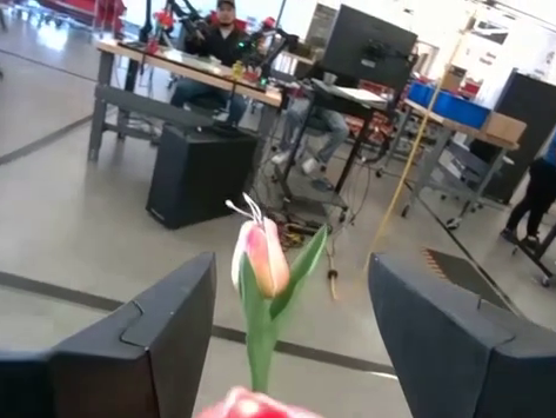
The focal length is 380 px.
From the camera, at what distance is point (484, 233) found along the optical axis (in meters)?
4.016

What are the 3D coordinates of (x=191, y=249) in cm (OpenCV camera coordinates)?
(-48.2, 22.0, 210.6)

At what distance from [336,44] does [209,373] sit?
7.328 feet

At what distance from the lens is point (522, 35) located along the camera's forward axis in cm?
491.9

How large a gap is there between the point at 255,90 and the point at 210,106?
0.507 metres

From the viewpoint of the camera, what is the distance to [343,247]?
2.753 m

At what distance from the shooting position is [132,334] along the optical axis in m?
0.060

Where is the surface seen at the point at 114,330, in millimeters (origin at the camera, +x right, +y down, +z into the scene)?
(-27, 20, 62)

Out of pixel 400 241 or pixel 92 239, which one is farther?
pixel 400 241

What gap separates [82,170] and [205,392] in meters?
1.772

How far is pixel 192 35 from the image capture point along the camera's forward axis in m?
2.650

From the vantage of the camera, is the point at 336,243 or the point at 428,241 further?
the point at 428,241

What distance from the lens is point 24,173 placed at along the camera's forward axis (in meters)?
2.214

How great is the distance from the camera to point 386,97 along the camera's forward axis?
2847 mm

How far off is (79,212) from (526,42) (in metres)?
5.554

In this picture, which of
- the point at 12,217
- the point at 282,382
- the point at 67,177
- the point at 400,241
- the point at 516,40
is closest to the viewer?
the point at 282,382

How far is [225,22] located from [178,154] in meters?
1.313

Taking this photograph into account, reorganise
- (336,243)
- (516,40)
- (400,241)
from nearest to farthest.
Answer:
1. (336,243)
2. (400,241)
3. (516,40)

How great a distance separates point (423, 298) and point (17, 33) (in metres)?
6.140

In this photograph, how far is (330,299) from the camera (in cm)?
214.0

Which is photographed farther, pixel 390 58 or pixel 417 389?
pixel 390 58

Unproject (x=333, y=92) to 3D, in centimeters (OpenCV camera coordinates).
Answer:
(38.3, -81.1, 267.4)

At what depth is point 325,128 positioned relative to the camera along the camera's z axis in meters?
3.398
